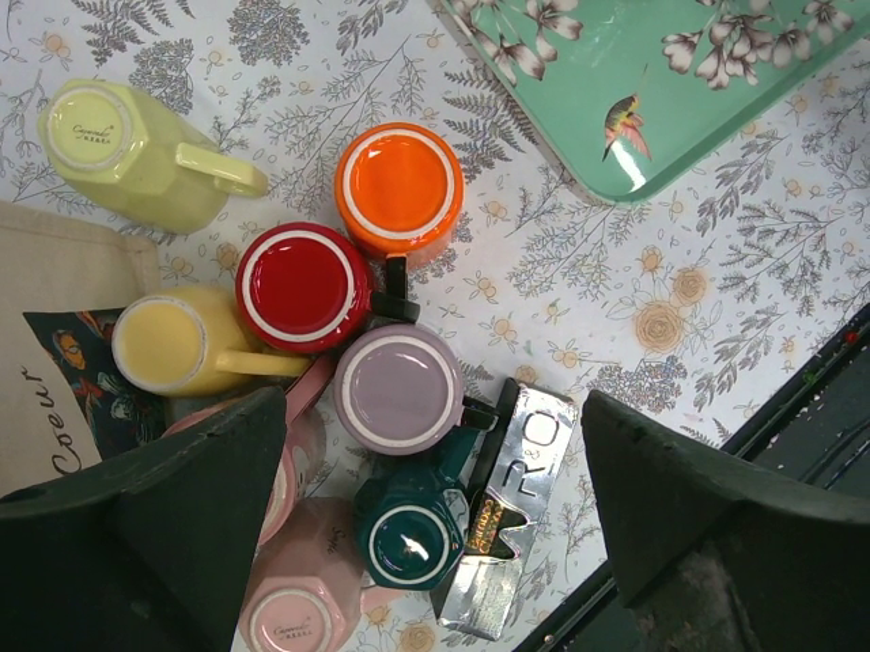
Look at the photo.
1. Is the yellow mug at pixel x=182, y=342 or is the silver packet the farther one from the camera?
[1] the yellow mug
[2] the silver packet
[2]
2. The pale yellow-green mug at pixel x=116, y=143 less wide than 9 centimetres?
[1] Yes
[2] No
[1]
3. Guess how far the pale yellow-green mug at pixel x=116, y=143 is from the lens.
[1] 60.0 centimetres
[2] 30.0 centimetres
[2]
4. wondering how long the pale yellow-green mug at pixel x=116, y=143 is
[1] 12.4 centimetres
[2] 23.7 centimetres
[1]
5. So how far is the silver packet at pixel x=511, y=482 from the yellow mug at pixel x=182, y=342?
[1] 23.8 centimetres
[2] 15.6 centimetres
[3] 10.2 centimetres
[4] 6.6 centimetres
[1]
